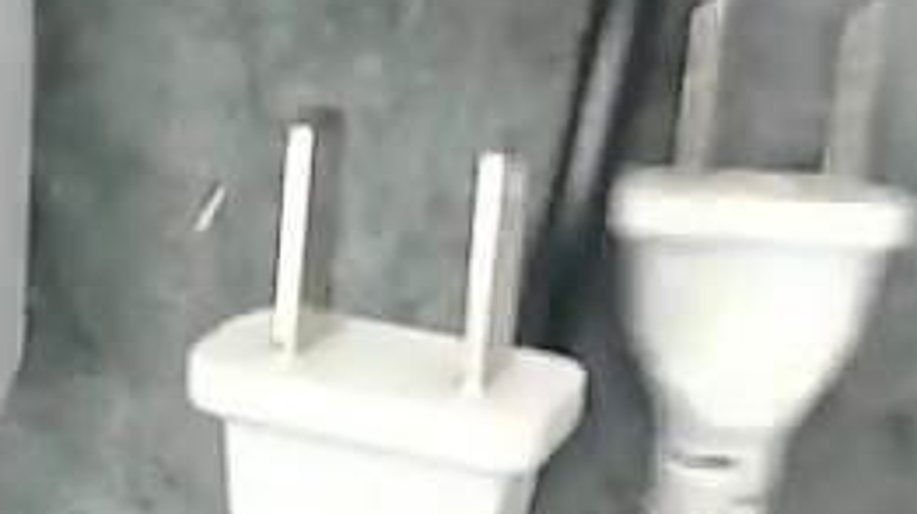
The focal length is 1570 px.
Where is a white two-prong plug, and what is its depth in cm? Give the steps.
Position in the image: (754, 267)
Edges: (624, 297), (873, 297)
Apparent size = 873 - 624 = 249 px
Actual size ~ 2.1 cm
Depth = focal length * actual size / apparent size = 1570 * 2.1 / 249 = 13.2 cm
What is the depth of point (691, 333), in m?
0.13
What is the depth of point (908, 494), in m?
0.15
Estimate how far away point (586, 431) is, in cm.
14.4
